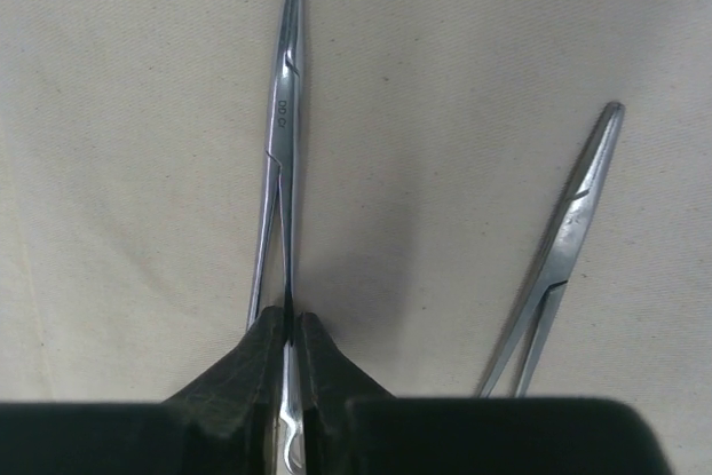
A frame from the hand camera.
[request] Which way is the tweezers at x=564, y=239 from the gripper, left or right?
[reply] right
[request] Does the TCP fall short of the cloth at x=41, y=109 after 2.1 inches along its heading? (Y/N)
[reply] N
[request] Looking at this photo, what's the depth of the tweezers at x=564, y=239, in inches?
[reply] 4.6
[request] For alignment with the cloth at x=41, y=109, is a left correction of the hand required? (Y/N)
[reply] Y
